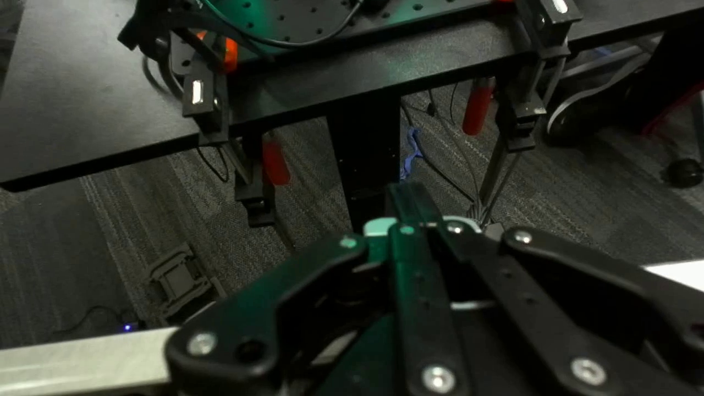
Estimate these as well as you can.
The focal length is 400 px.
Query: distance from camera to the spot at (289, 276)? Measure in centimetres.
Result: From where the picture was taken, the spot at (289, 276) is about 10.1 cm away.
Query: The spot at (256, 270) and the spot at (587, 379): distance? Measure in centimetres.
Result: The distance separating the spot at (256, 270) and the spot at (587, 379) is roughly 129.4 cm.
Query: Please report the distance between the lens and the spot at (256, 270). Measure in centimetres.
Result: From where the picture was taken, the spot at (256, 270) is about 129.6 cm away.
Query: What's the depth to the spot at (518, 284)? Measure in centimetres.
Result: The range from the camera to the spot at (518, 284) is 9.0 cm.
